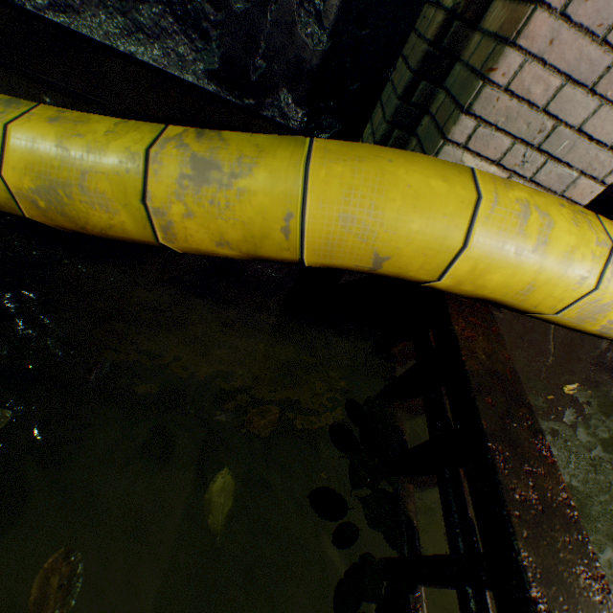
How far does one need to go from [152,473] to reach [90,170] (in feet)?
3.44

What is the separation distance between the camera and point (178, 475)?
115cm

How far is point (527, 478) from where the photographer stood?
786 millimetres

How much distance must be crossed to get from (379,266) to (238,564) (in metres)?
1.12

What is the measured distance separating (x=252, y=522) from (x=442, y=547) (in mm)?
849

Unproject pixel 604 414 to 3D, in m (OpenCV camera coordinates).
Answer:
(1.99, 0.72, 2.04)

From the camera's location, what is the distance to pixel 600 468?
1771 millimetres

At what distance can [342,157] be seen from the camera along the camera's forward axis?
3.01 ft

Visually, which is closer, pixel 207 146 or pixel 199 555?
pixel 207 146

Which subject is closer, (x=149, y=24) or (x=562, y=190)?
(x=562, y=190)

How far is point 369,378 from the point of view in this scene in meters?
1.56

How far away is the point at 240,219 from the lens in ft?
3.07

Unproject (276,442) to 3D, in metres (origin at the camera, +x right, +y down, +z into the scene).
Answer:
(-0.13, 0.59, 1.33)

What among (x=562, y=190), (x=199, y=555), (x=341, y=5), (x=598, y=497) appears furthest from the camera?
(x=598, y=497)

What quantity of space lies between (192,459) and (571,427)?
218 centimetres

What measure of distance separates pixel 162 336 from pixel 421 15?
1.74 meters

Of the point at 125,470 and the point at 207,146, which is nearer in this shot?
the point at 207,146

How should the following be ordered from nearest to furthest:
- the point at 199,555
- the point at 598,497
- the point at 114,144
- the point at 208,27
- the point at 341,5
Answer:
the point at 114,144, the point at 199,555, the point at 341,5, the point at 208,27, the point at 598,497

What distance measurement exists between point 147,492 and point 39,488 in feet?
1.06

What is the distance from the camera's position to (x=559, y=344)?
214 centimetres

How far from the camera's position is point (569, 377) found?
6.82 ft

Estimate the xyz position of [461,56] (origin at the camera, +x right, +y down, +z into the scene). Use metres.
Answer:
(0.58, -0.93, 1.14)

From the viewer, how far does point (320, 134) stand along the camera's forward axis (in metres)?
1.76
